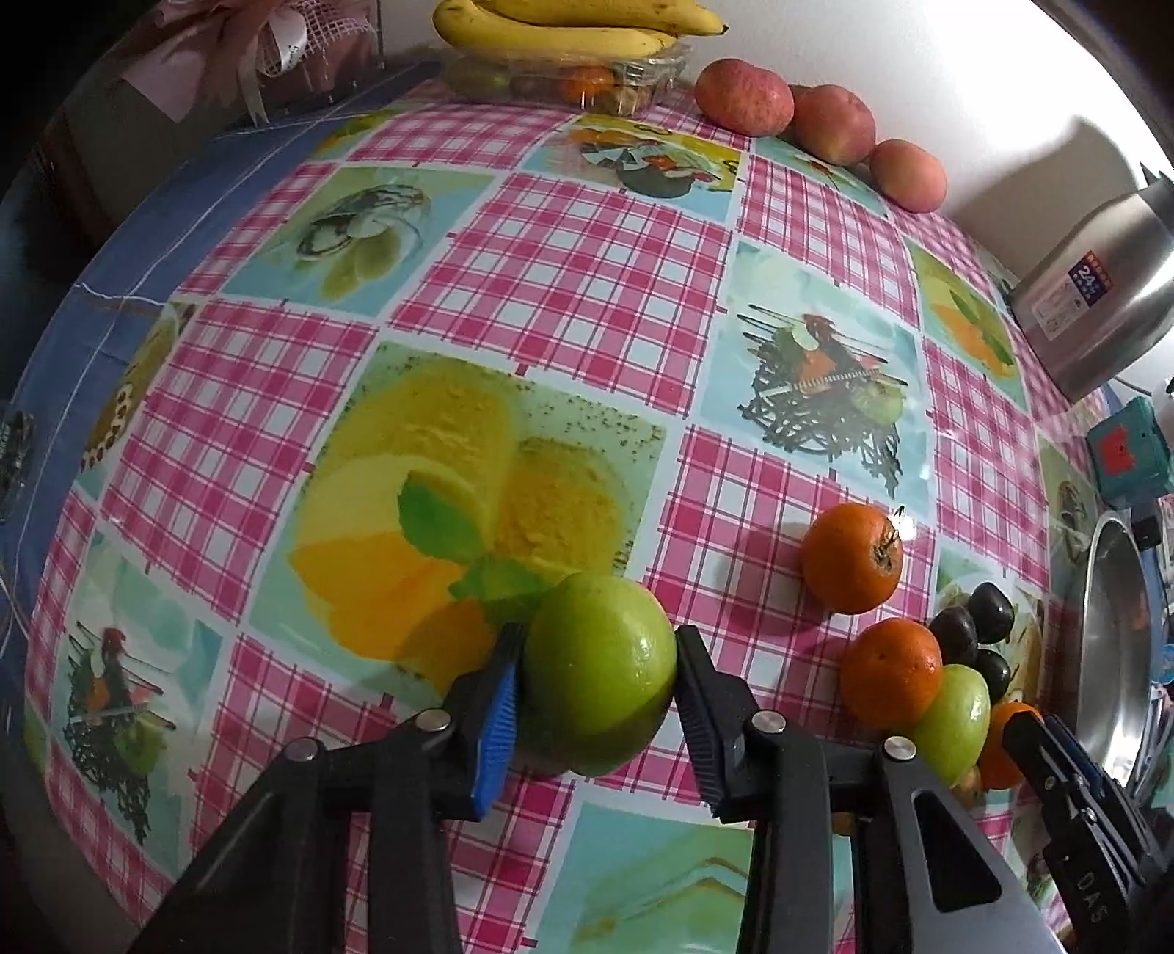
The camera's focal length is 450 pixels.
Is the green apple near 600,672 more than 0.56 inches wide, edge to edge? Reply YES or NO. YES
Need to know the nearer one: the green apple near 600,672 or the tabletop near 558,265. The green apple
